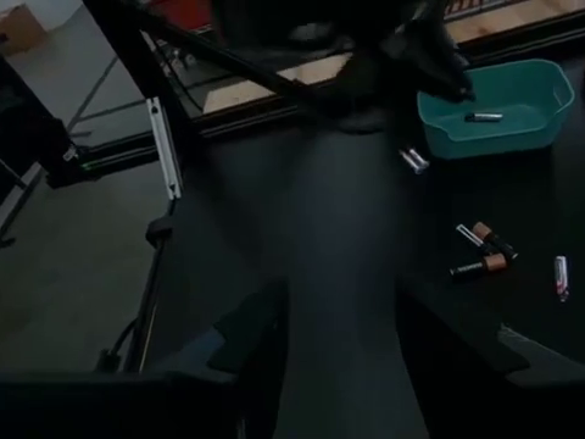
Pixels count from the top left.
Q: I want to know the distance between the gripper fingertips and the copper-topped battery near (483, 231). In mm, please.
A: around 327 millimetres
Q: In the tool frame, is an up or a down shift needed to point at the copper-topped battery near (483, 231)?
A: down
